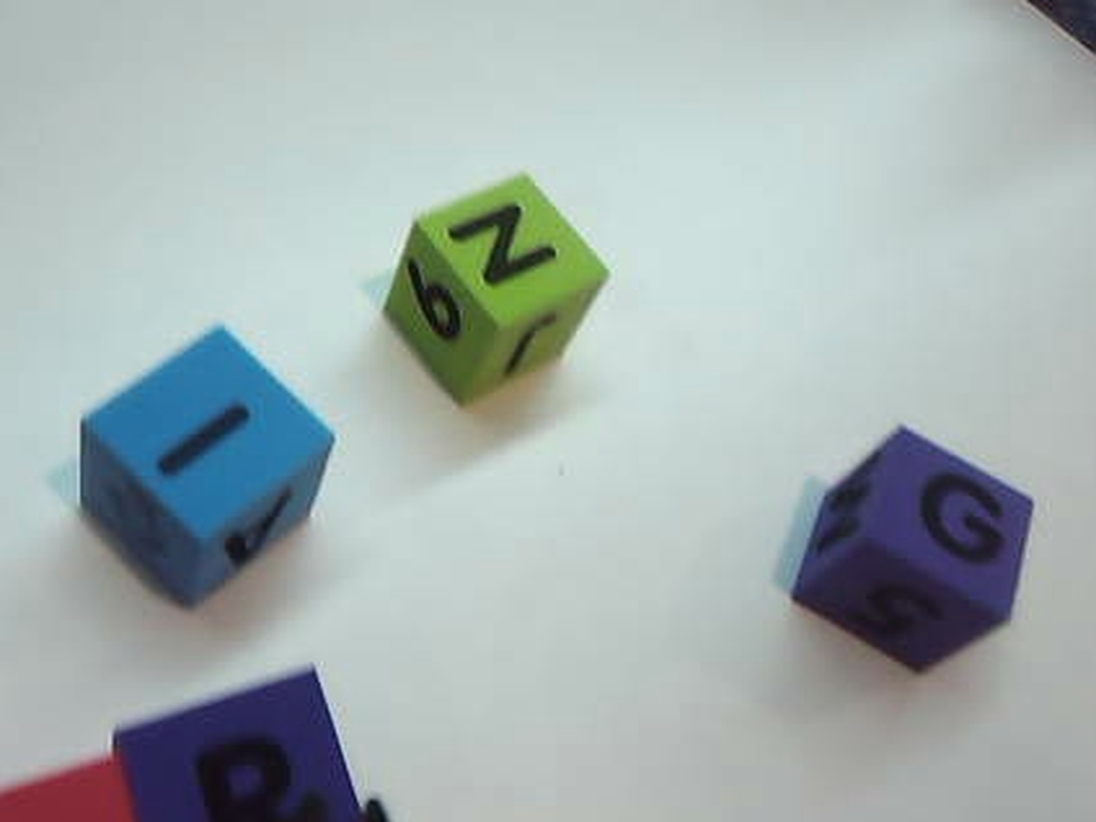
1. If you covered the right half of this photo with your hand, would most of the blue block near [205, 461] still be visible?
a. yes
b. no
a
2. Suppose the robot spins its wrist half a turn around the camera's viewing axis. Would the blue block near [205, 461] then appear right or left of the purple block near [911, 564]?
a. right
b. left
a
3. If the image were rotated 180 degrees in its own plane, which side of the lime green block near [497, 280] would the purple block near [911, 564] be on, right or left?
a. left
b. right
a
